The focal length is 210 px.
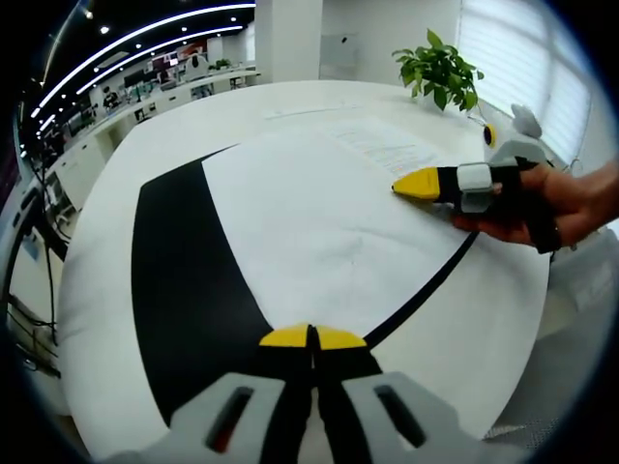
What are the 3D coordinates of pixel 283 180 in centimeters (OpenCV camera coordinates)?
(-3.1, -5.8, 22.1)

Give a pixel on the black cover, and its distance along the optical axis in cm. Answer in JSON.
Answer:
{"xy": [179, 280], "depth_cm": 14.0}

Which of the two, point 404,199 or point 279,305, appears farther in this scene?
point 404,199

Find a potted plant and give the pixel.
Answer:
(441, 63)

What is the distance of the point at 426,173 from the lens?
160 mm

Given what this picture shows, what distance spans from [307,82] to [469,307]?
3.478 feet

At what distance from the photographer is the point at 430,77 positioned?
52.1cm

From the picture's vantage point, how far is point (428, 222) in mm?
178

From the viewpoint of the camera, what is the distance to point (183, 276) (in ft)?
0.468

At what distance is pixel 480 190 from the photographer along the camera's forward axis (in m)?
0.124

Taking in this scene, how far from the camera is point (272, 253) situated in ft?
0.521

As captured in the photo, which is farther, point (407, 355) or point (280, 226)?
point (280, 226)

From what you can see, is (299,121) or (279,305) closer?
(279,305)

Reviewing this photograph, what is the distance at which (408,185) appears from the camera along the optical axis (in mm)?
177

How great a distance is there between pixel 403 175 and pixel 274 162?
0.165 meters

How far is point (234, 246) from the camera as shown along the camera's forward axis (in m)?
0.163

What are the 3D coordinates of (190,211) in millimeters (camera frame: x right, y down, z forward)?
(-132, -23, 193)

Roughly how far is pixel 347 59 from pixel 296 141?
3279mm

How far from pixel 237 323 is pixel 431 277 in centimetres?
14.9
